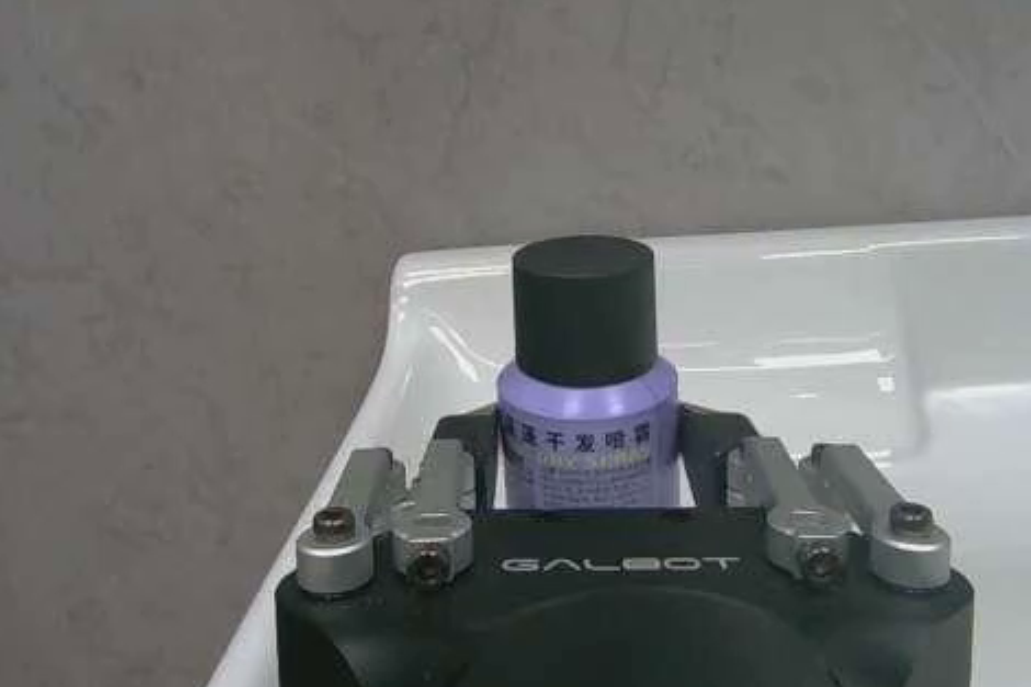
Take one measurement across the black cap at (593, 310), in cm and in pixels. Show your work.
True size ≈ 3.2 cm
Edge pixels: (514, 313), (654, 308)
Size in pixels = √((654 - 514)² + (313 - 308)²) = 140 px
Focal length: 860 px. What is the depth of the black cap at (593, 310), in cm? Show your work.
Distance from the camera = focal length · true size / size in pixels = 860 · 3.2 / 140 = 19.7 cm
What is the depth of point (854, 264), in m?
0.356
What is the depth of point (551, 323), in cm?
19.1
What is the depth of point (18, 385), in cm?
41.8
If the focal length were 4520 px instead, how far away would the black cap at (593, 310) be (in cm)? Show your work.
Distance from the camera = focal length · true size / size in pixels = 4520 · 3.2 / 140 = 103.3 cm
